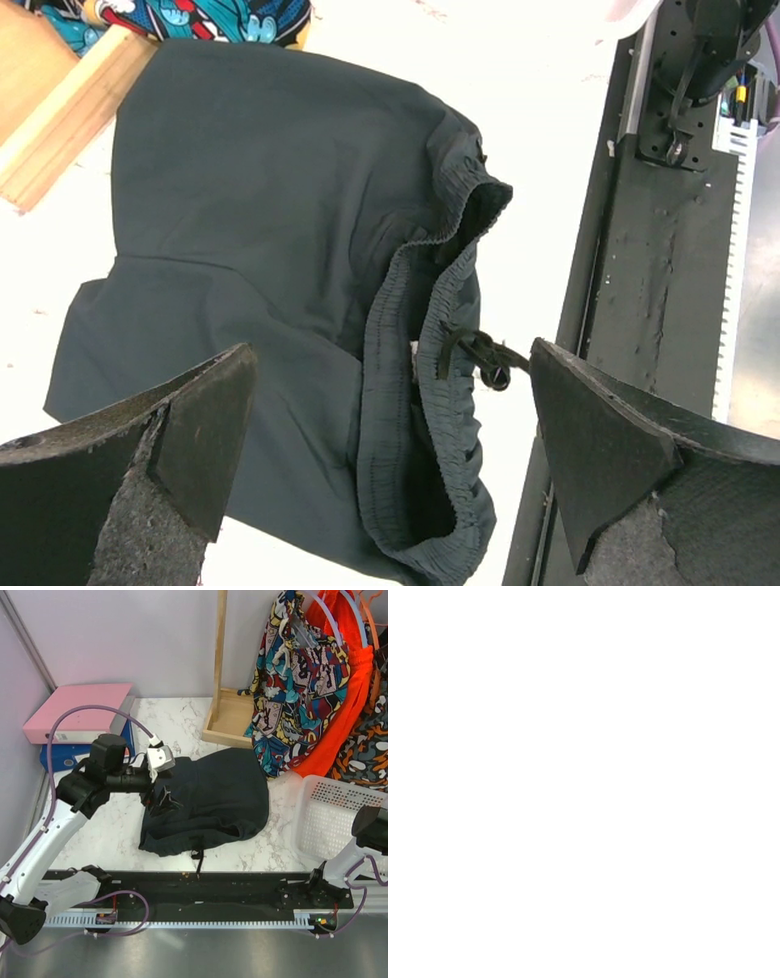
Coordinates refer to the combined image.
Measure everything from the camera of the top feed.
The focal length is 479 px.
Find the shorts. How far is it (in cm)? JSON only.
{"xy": [281, 220], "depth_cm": 41.3}
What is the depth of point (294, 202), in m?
0.421
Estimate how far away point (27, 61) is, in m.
0.457
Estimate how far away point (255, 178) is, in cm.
42.1
